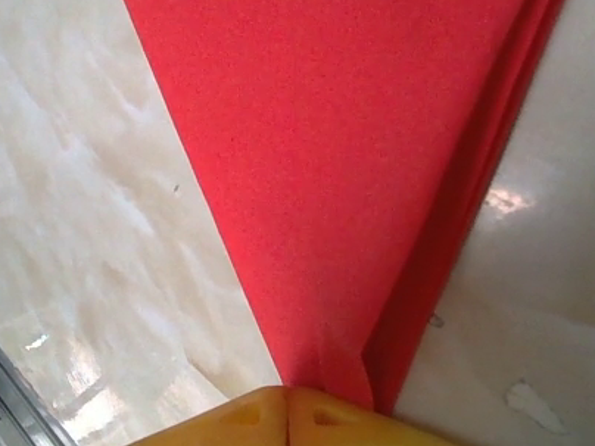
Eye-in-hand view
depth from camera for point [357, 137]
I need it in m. 0.071
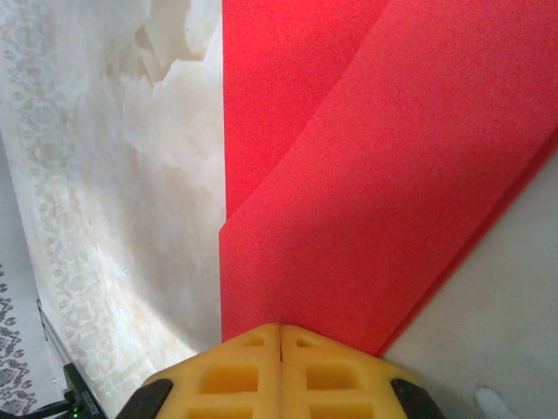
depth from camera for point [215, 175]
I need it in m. 0.104
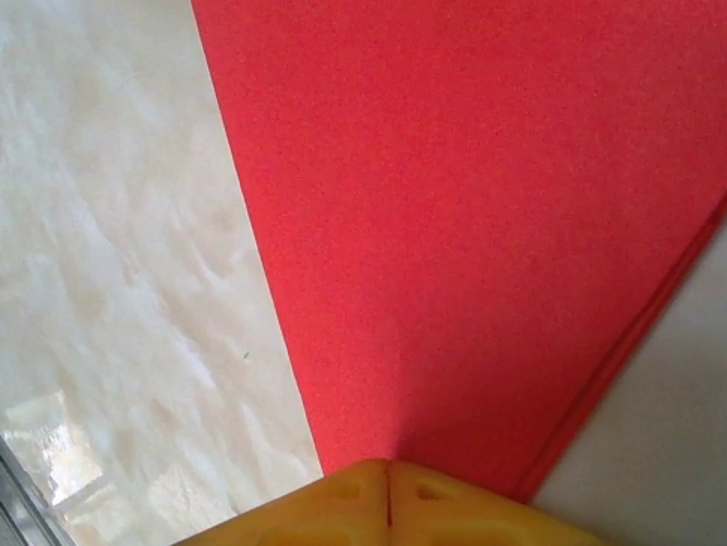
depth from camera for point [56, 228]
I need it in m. 0.164
